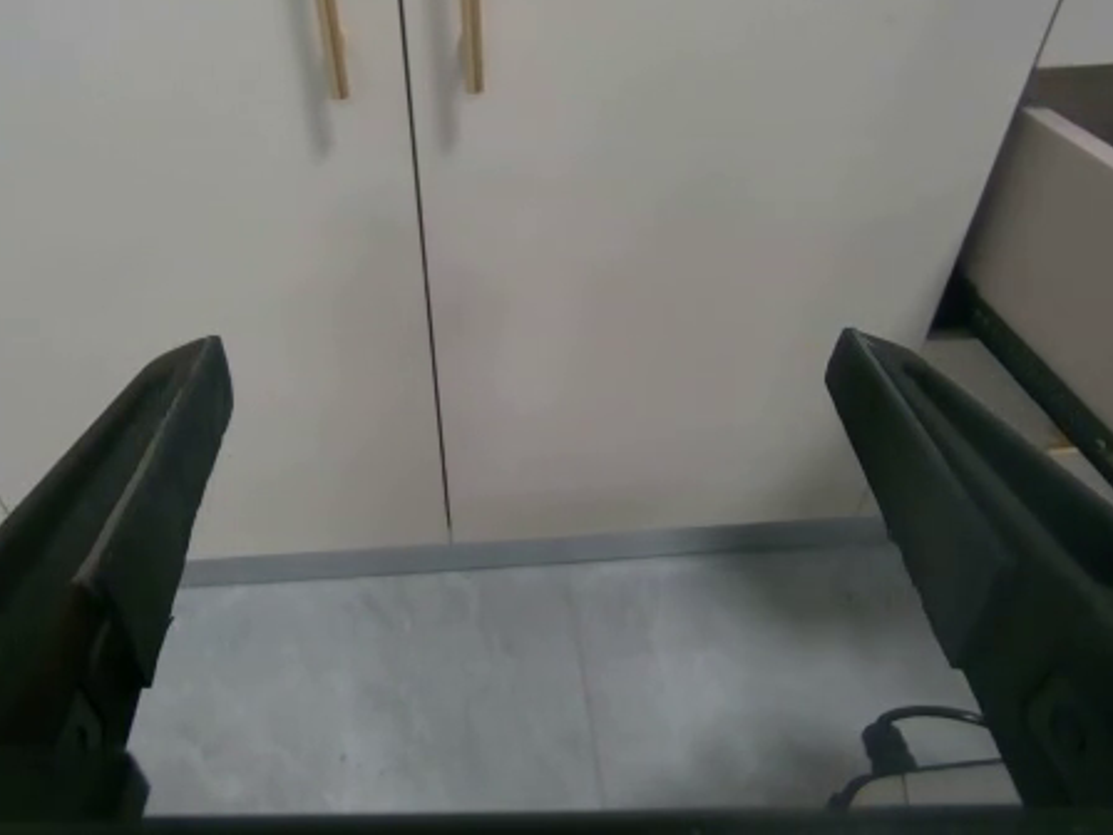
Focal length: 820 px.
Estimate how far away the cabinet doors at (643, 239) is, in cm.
62.4
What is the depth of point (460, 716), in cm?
79.1
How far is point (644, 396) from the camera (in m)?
0.703
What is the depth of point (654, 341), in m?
0.665
